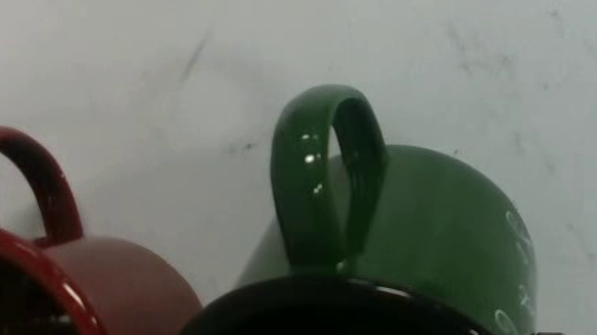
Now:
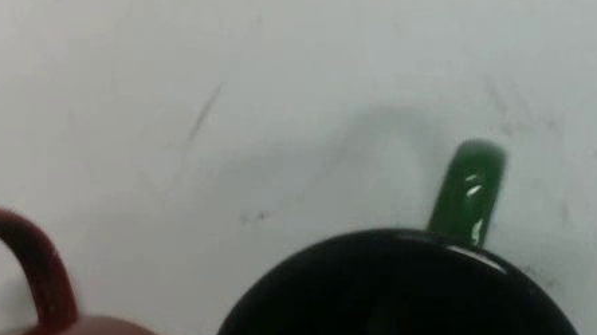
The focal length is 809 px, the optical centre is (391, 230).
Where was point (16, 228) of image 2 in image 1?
[27, 149]
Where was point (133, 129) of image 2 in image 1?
[131, 70]
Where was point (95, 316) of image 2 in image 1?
[99, 236]
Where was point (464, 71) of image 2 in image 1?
[428, 15]
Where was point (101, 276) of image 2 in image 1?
[102, 203]
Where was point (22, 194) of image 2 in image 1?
[30, 131]
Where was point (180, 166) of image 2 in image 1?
[174, 103]
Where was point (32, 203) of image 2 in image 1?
[40, 138]
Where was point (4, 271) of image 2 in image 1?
[14, 200]
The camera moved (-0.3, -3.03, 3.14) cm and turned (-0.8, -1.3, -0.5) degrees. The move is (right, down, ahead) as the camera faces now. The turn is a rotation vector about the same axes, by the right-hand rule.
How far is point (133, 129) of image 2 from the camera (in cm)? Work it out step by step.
In image 1: (131, 70)
Lens distortion: small
With the camera's turn undone = (131, 70) rotated by (0.8, 1.3, 0.5) degrees = (152, 57)
Disparity in y = 57 - 129 = -72 px
Pixels from centre = 57 - 230 = -173 px
Depth = (focal length * move down - pixels from centre * move ahead) / disparity = (809 * (-3.03) - (-173) * 3.14) / (-72) = (-2451.27 - (-543.22)) / (-72) = -1908.05 / (-72) = 26.5 cm
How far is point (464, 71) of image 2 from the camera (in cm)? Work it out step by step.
In image 1: (428, 15)
Lens distortion: small
With the camera's turn undone = (428, 15) rotated by (0.8, 1.3, 0.5) degrees = (449, 3)
Disparity in y = 3 - 71 = -68 px
Pixels from centre = 3 - 230 = -227 px
Depth = (focal length * move down - pixels from centre * move ahead) / disparity = (809 * (-3.03) - (-227) * 3.14) / (-68) = (-2451.27 - (-712.78)) / (-68) = -1738.49 / (-68) = 25.6 cm
